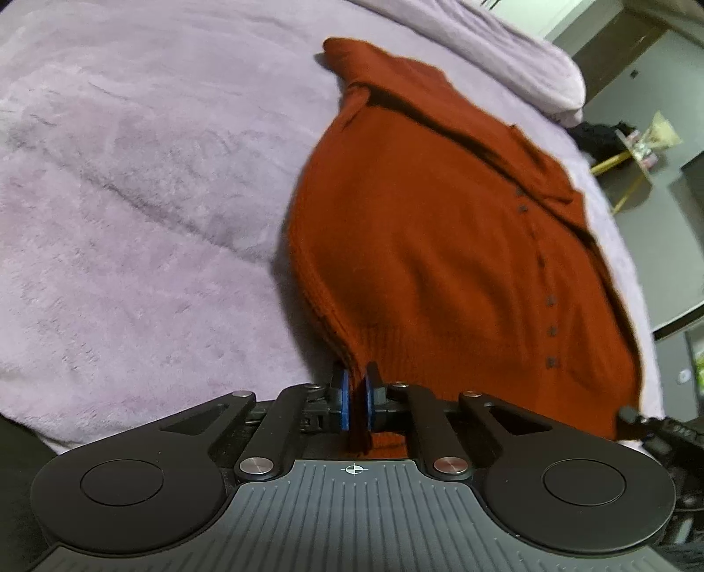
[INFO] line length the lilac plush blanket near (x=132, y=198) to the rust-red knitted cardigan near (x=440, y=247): 0.200 m.
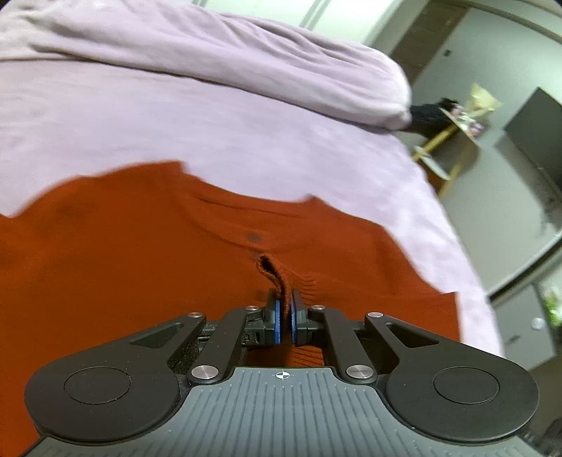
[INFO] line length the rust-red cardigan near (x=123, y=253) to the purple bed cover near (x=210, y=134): 0.247 m.
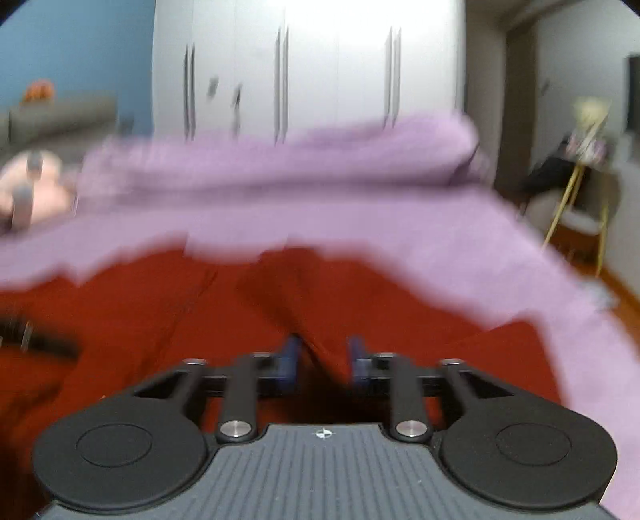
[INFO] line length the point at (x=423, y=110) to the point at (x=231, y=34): 1.590 m.
